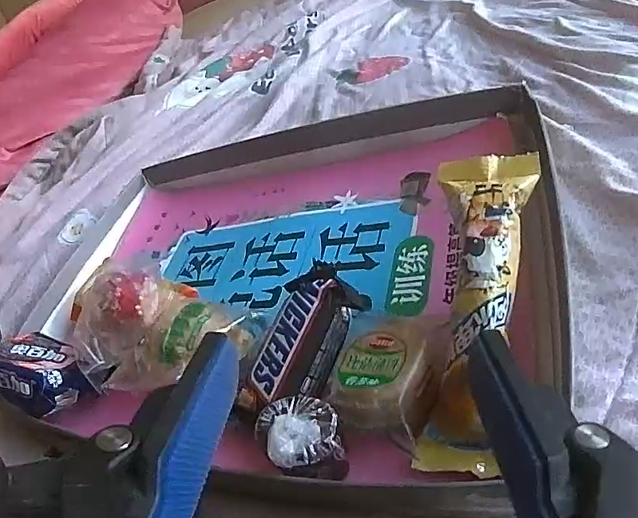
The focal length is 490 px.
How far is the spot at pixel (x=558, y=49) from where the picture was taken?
33.0 centimetres.
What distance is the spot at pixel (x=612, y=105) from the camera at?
24.8 centimetres.
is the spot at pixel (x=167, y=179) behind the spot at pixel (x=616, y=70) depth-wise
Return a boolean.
True
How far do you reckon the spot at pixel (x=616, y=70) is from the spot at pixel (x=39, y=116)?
82.1 centimetres.
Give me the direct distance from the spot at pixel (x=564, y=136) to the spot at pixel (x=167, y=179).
29.6 centimetres.
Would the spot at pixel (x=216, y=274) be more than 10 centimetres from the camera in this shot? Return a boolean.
True
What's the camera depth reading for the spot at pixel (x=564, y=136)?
25.3 centimetres.
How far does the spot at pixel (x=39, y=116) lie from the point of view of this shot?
71.4 centimetres.
